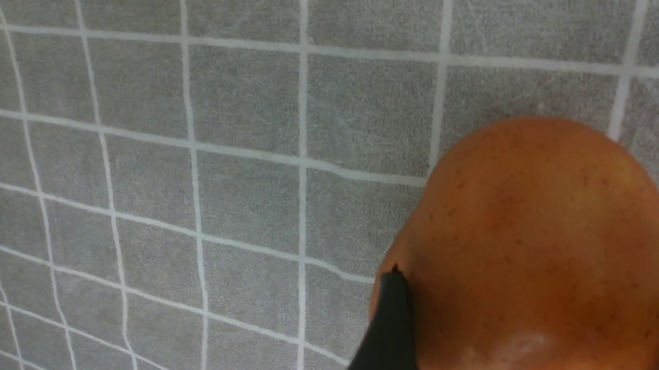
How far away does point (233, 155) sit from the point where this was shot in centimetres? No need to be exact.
Maybe 21 cm.

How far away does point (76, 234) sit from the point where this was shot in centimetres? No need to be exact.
Maybe 27 cm.

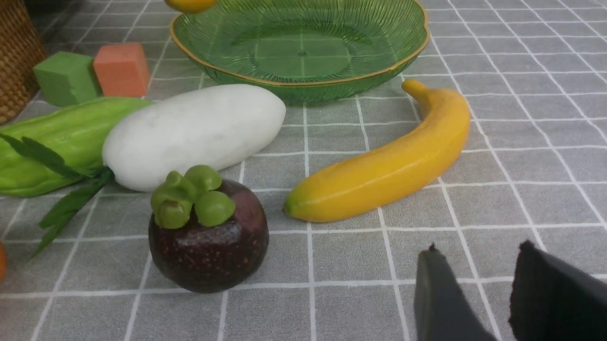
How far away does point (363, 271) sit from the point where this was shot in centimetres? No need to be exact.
Maybe 26 cm.

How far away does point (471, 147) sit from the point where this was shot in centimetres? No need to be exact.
Maybe 34 cm.

